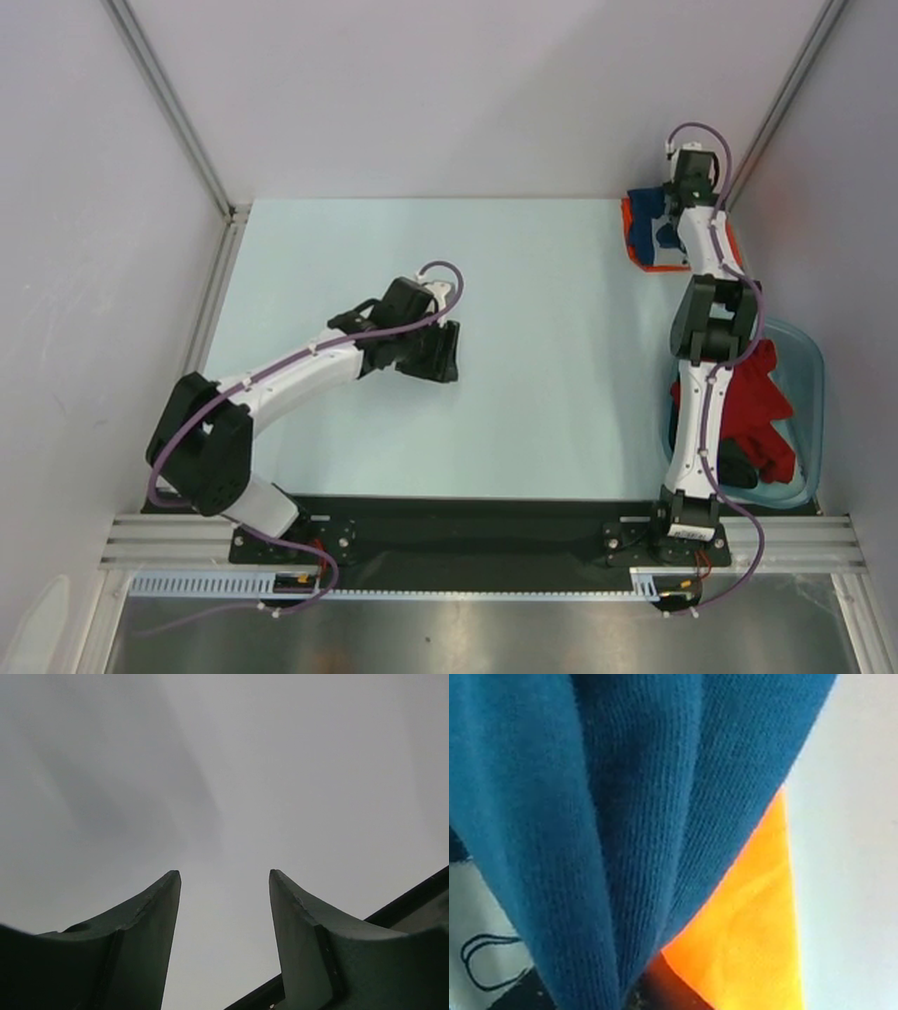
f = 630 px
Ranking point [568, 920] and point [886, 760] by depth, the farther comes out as point [886, 760].
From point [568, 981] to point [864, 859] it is 19.6 cm.
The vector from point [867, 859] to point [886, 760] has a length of 4.0 cm.
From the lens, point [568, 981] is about 8.4 cm away.
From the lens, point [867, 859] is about 25.7 cm away.
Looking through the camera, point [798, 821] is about 27.9 cm away.
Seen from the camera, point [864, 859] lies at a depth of 25.9 cm.
